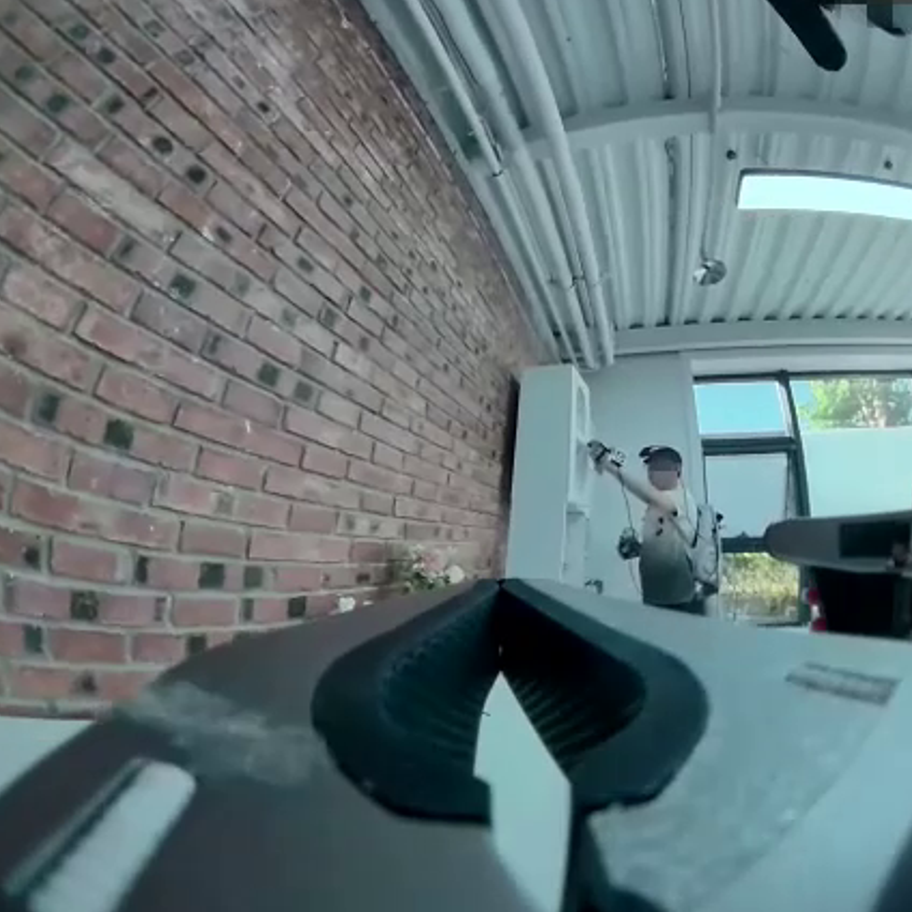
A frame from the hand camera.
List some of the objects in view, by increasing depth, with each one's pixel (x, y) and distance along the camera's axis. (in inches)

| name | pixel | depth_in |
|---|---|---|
| green plant | [418, 568] | 26.5 |
| white shelf unit | [551, 467] | 53.9 |

